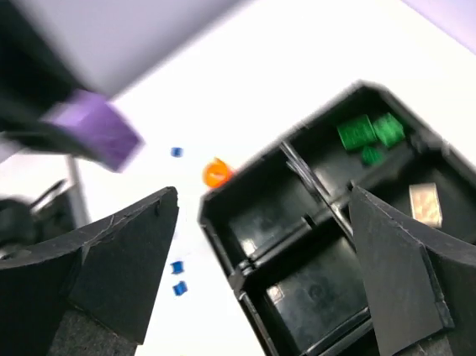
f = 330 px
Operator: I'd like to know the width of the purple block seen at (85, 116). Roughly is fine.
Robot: 3 cm
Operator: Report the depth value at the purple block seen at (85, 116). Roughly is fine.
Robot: 23 cm
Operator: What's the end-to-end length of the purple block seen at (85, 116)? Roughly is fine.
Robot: 6 cm
